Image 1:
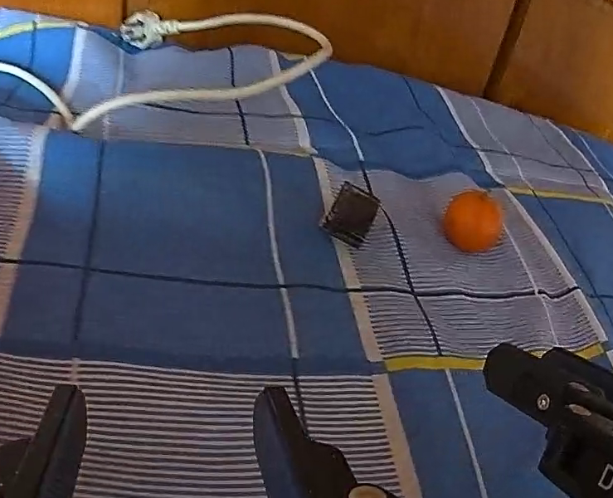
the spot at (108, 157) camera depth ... 260 millimeters.
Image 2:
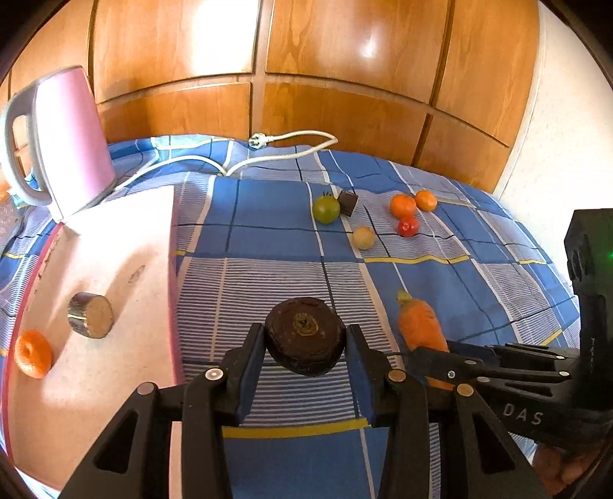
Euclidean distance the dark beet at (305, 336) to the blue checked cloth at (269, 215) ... 191 millimeters.
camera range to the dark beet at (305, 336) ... 110 millimeters.
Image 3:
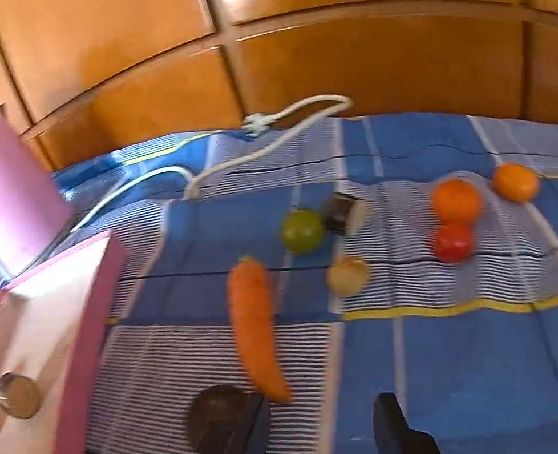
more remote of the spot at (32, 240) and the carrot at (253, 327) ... The spot at (32, 240).
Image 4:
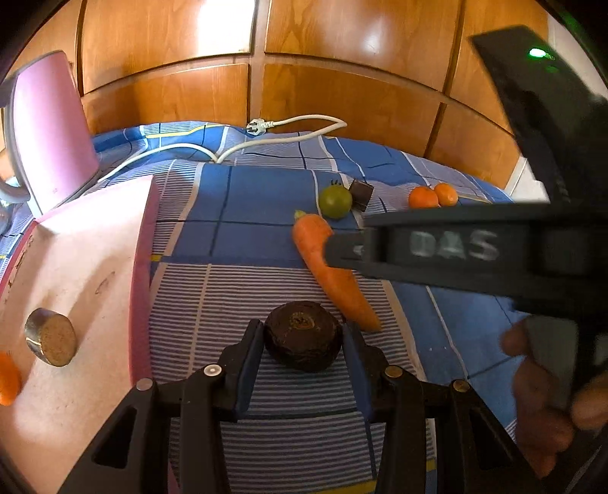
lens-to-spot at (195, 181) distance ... 225 millimeters.
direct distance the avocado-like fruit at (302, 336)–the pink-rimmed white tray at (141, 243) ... 123 millimeters.
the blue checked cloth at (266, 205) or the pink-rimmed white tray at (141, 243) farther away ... The blue checked cloth.
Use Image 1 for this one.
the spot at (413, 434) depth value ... 210 millimeters.
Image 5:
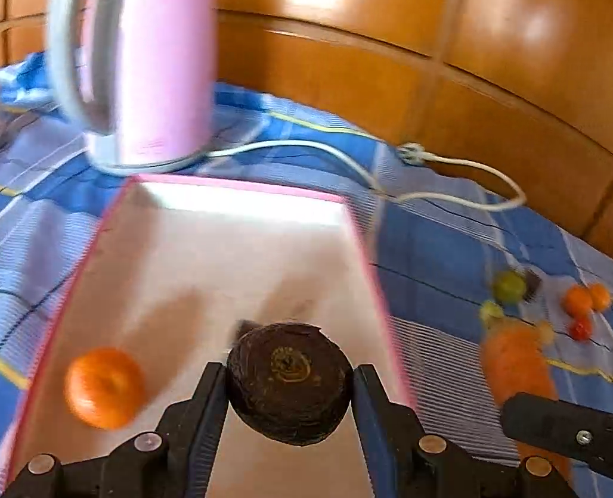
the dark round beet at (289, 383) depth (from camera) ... 107 millimeters.
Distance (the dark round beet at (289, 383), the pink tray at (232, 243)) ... 187 millimeters.
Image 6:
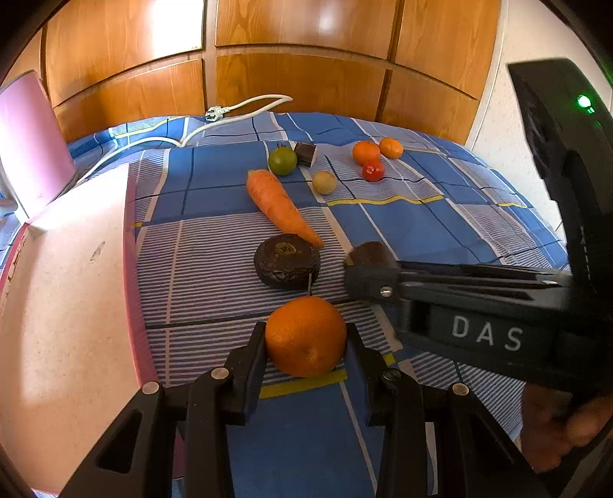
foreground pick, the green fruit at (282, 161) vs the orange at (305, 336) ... The orange.
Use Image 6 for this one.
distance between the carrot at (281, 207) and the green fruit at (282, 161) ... 88 millimeters.
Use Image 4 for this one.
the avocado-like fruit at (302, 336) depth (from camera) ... 108 millimeters.
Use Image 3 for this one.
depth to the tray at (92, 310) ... 242 millimeters.
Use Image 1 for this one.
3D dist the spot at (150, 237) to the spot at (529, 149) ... 377 millimeters.
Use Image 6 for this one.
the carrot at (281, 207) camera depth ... 183 millimeters.
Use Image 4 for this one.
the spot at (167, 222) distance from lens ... 187 millimeters.
